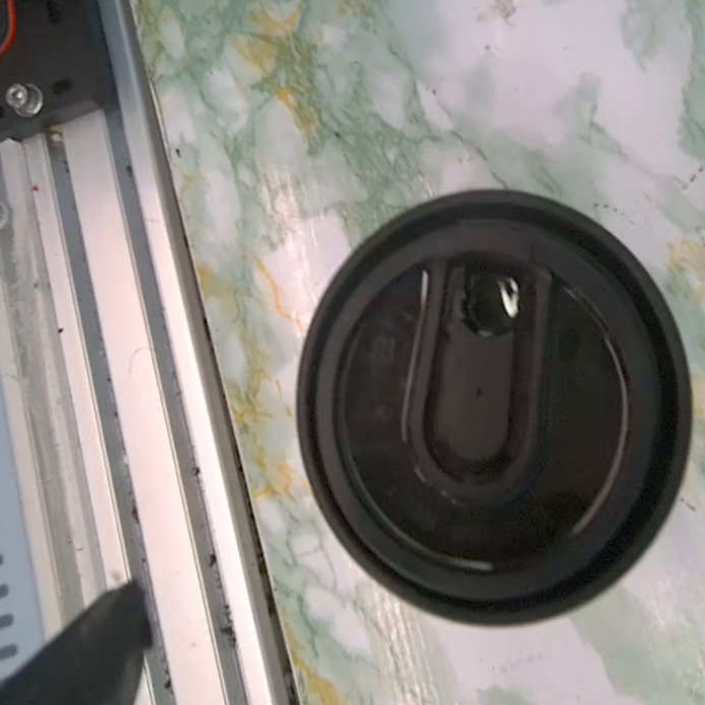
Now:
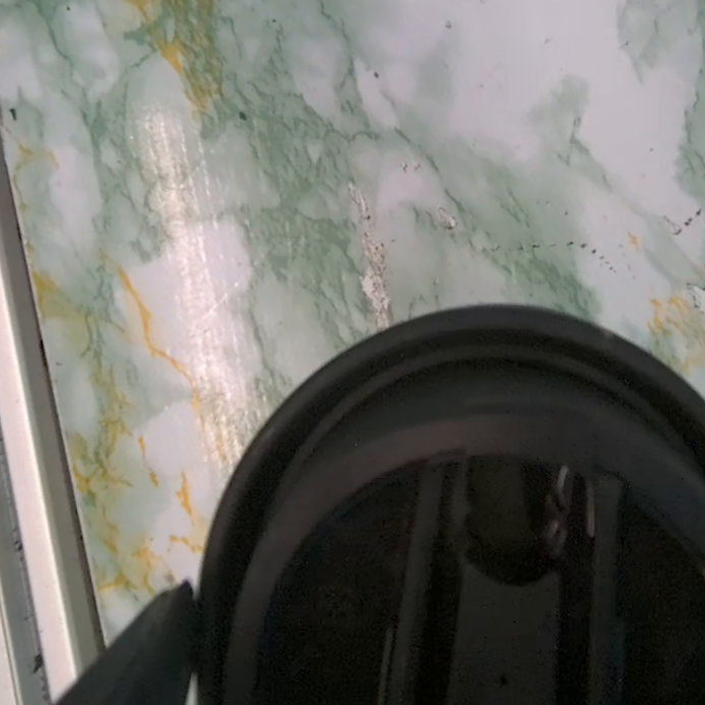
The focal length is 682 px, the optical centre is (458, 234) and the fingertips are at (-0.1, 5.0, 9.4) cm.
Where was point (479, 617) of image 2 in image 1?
[466, 356]
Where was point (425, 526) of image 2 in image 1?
[434, 303]
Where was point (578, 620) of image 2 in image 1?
[526, 355]
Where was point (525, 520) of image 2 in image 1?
[502, 311]
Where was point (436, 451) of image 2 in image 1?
[437, 251]
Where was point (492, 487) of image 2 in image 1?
[481, 293]
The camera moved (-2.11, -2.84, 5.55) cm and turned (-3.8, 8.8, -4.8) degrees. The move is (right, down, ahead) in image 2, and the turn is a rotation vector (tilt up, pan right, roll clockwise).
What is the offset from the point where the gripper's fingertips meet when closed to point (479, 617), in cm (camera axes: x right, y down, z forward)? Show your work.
Match in image 1: (466, 356)
Lens distortion: small
Without the rotation = (466, 356) rotated by (3.8, -8.8, 4.8) degrees = (353, 307)
Disparity in y = 307 - 617 = -310 px
Pixels from centre = 307 - 234 = 73 px
Depth = (focal length * move down - pixels from centre * move ahead) / disparity = (682 * (-2.84) - 73 * 5.55) / (-310) = (-1936.88 - 405.15) / (-310) = -2342.03 / (-310) = 7.6 cm
Right of the camera: about 0.2 cm
Down from the camera: about 4.0 cm
From the fingertips = (right, down, depth) - fingertips = (0.2, 4.0, 7.6) - (-0.1, 5.0, 9.4) = (0.3, -1.0, -1.8) cm
Would closing now pinch that exact spot? maybe
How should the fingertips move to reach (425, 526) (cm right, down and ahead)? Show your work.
Match in image 1: (434, 303)
Lens distortion: small
Without the rotation = (434, 303) rotated by (3.8, -8.8, 4.8) degrees = (324, 252)
Disparity in y = 252 - 526 = -274 px
Pixels from centre = 252 - 234 = 18 px
Depth = (focal length * move down - pixels from centre * move ahead) / disparity = (682 * (-2.84) - 18 * 5.55) / (-274) = (-1936.88 - 99.9) / (-274) = -2036.78 / (-274) = 7.4 cm
Right of the camera: about -0.4 cm
Down from the camera: about 3.0 cm
From the fingertips = (right, down, depth) - fingertips = (-0.4, 3.0, 7.4) - (-0.1, 5.0, 9.4) = (-0.3, -2.0, -2.0) cm
Would closing now pinch that exact spot? no
